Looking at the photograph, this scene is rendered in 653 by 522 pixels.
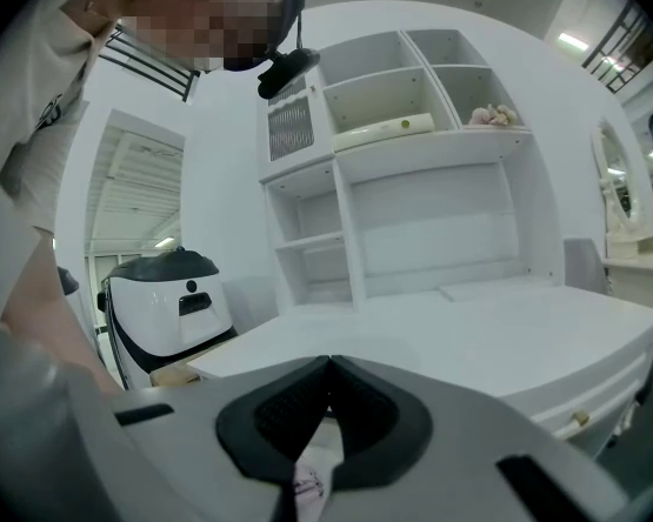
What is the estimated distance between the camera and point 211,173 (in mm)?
1046

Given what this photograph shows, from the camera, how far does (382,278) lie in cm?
72.5

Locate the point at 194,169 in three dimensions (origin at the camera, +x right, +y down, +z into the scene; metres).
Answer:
(-1.031, -0.729, 1.138)

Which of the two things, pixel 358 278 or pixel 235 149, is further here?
pixel 235 149

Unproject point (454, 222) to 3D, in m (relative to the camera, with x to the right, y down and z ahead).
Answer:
(0.508, -0.158, 0.612)

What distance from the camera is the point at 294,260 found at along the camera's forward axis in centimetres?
73.6

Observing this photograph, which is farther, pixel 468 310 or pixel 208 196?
pixel 208 196

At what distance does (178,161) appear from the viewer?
188.1 centimetres

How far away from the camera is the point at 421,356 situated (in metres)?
0.26

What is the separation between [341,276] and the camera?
0.78m

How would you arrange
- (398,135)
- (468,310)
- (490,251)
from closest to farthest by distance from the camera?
(468,310) → (398,135) → (490,251)

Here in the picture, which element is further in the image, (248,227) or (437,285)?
(248,227)

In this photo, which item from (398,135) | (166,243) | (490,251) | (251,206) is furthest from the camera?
(166,243)

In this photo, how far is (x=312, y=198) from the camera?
31.70 inches

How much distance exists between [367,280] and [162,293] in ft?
2.71

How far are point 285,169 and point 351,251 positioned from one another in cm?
35.9

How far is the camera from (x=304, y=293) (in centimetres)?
77.6

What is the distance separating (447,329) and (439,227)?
18.24 inches

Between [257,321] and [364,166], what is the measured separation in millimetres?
934

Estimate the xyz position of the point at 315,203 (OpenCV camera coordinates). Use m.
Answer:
(-0.049, -0.263, 0.801)

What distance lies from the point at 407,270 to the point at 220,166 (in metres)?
1.27

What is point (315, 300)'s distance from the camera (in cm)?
77.2

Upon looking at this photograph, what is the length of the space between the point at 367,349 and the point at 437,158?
67.8cm
